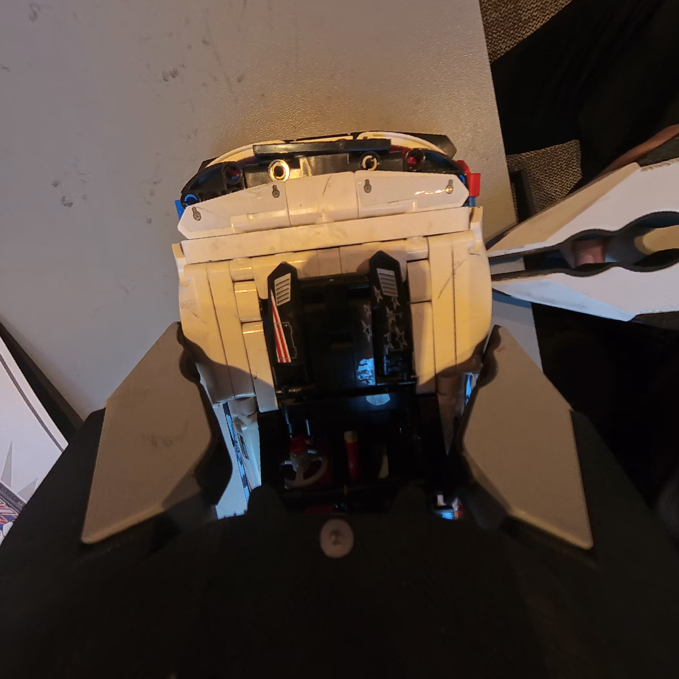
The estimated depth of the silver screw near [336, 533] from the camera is 5 cm.
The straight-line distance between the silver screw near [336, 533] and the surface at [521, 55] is 48 cm.
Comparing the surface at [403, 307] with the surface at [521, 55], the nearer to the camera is the surface at [403, 307].
